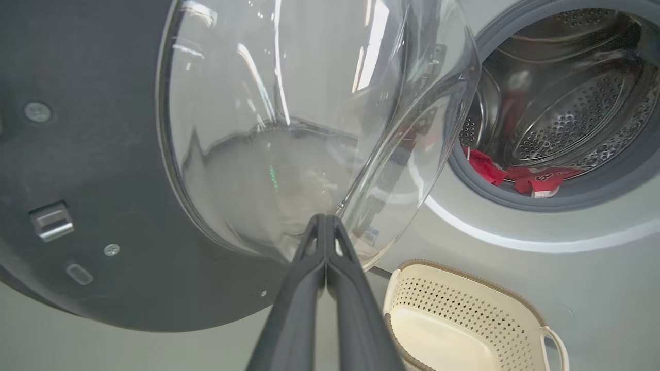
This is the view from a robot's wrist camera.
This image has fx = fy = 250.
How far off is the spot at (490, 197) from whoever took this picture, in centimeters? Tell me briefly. The camera is separated from the spot at (490, 197) by 47.8 cm.
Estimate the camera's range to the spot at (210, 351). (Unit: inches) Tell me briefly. The depth of the spot at (210, 351) is 17.4 in.
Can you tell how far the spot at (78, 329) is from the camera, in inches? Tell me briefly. In camera coordinates, the spot at (78, 329) has a depth of 16.6 in.
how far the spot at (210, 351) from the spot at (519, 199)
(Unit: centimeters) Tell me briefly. The real-world distance between the spot at (210, 351) and the spot at (519, 199) is approximately 62.6 cm.
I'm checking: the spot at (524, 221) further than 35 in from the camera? no
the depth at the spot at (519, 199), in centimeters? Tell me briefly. The distance from the camera to the spot at (519, 199) is 45.6 cm.
